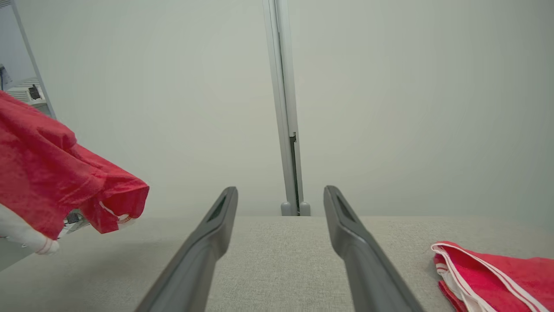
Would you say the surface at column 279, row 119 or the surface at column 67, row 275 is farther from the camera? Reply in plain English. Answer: For the surface at column 279, row 119 versus the surface at column 67, row 275, the deeper object is the surface at column 279, row 119.
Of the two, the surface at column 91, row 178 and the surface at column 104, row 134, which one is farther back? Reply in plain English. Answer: Of the surface at column 91, row 178 and the surface at column 104, row 134, the more remote from the camera is the surface at column 104, row 134.
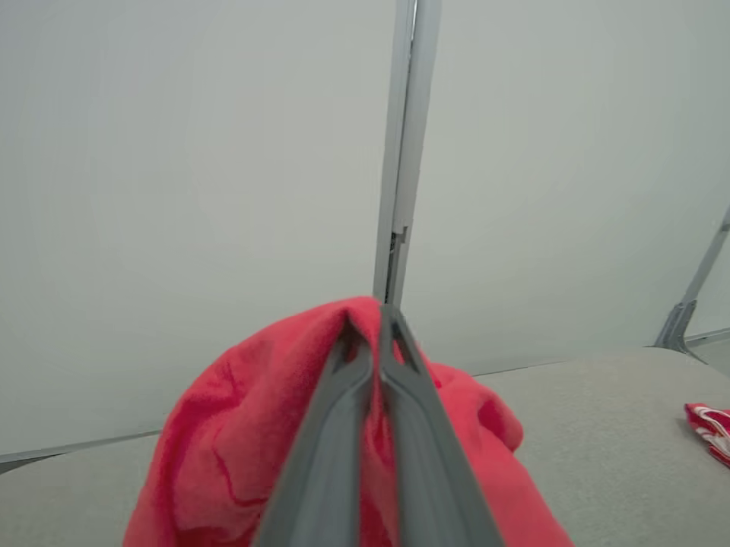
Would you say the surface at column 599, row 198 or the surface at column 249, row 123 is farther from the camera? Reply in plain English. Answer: For the surface at column 599, row 198 versus the surface at column 249, row 123, the deeper object is the surface at column 599, row 198.
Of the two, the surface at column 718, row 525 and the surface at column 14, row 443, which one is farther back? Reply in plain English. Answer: Of the surface at column 718, row 525 and the surface at column 14, row 443, the more remote from the camera is the surface at column 14, row 443.
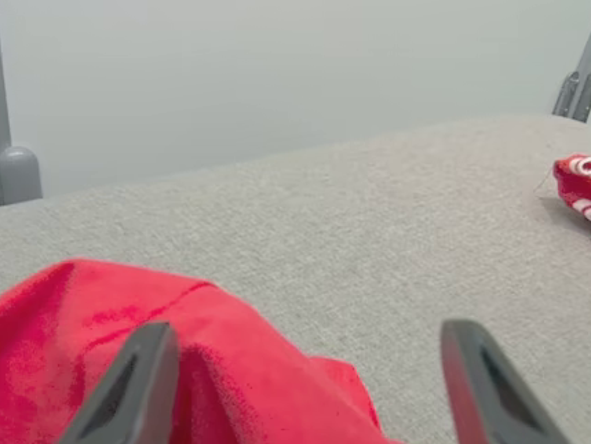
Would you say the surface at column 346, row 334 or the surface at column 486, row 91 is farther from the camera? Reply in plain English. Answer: For the surface at column 346, row 334 versus the surface at column 486, row 91, the deeper object is the surface at column 486, row 91.
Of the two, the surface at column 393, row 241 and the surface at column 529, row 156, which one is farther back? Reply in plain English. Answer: Of the surface at column 393, row 241 and the surface at column 529, row 156, the more remote from the camera is the surface at column 529, row 156.
